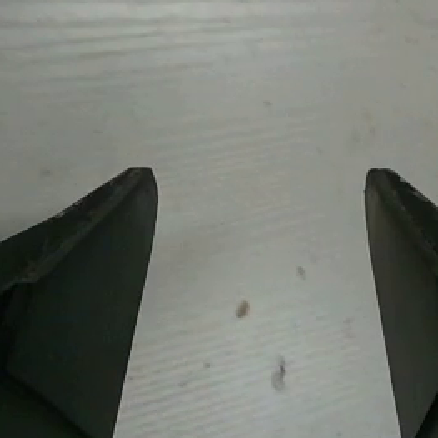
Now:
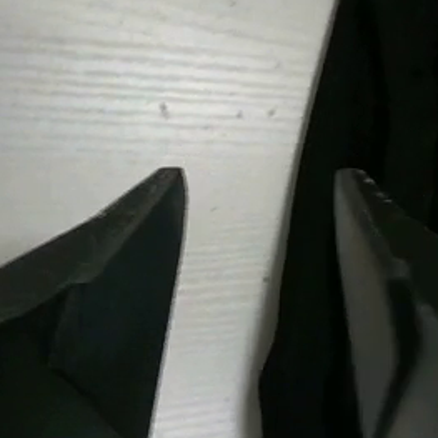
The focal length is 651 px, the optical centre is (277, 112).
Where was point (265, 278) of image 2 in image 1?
hidden
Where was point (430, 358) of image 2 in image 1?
on the gripper
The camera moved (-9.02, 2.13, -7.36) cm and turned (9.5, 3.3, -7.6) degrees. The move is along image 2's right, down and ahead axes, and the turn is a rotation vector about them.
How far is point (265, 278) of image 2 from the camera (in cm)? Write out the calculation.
In image 1: hidden, so can't triangulate
Depth ≈ 24.3 cm
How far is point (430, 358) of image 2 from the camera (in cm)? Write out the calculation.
In image 1: it moves with the camera, so can't triangulate
Depth ≈ 4.9 cm
